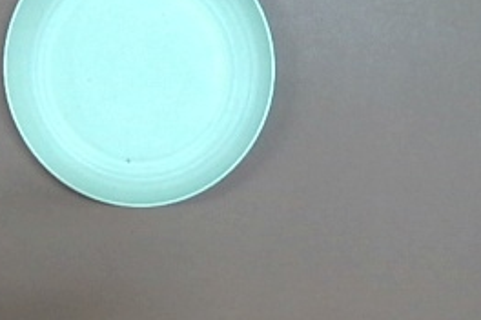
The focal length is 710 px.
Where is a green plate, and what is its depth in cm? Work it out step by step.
Pixel: (137, 57)
Edges: (4, 67), (274, 67)
Size in pixels = 274 - 4 = 270 px
True size: about 22.7 cm
Depth = focal length * true size / size in pixels = 710 * 22.7 / 270 = 59.7 cm
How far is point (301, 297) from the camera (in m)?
0.662
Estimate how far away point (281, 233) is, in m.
0.646
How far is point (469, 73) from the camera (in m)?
0.612
